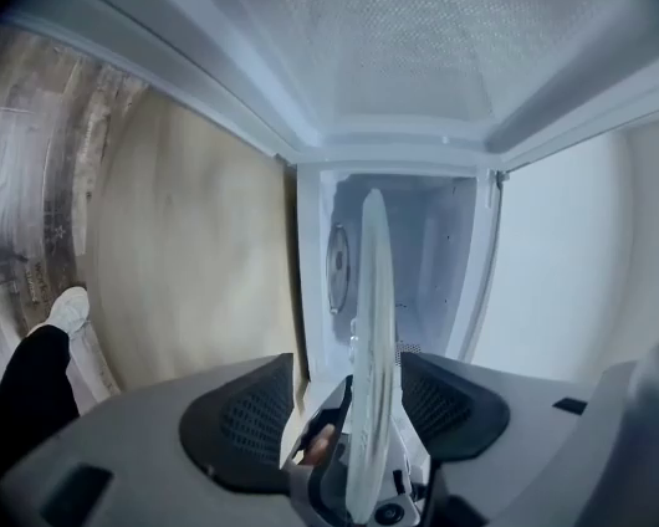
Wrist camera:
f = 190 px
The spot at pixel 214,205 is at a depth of 0.126 m.
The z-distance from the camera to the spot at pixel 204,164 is 0.110 m.
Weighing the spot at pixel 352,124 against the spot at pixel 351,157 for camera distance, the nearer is the spot at pixel 352,124.
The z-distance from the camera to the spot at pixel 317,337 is 0.267 m.
